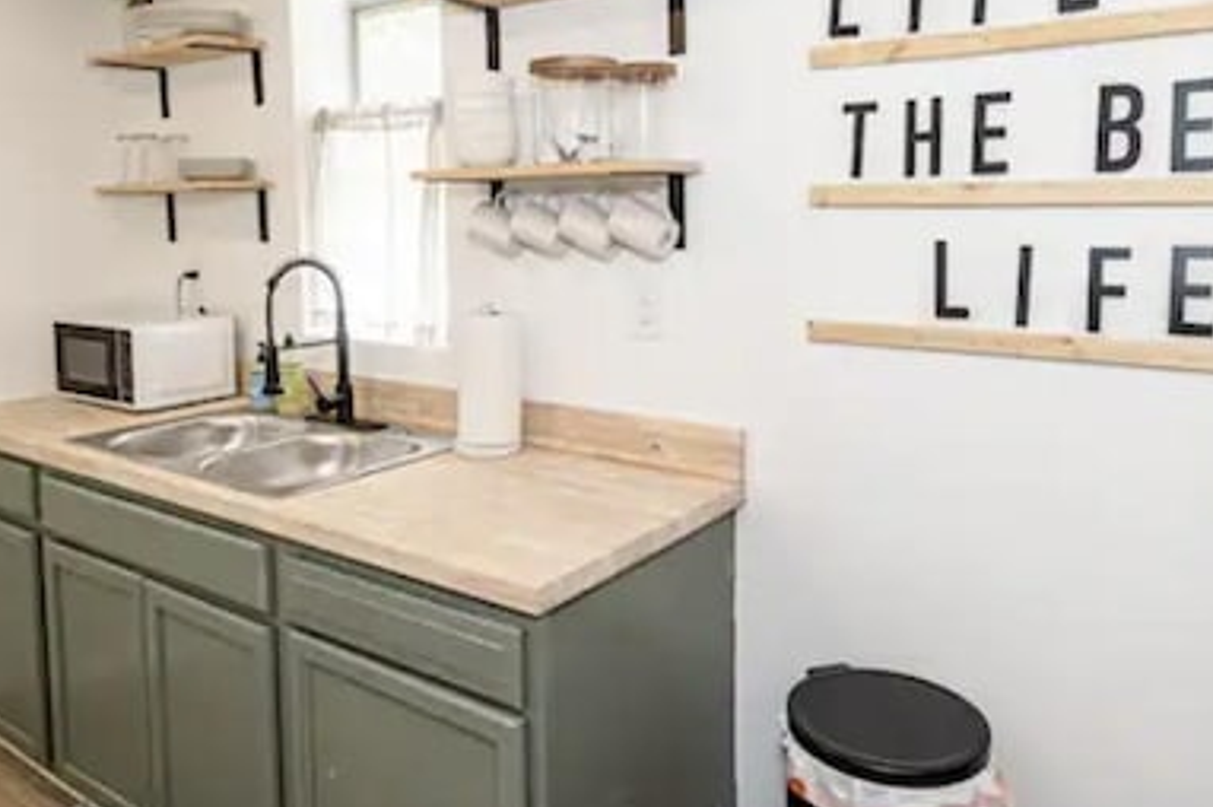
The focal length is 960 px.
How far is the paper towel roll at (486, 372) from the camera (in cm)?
214.8
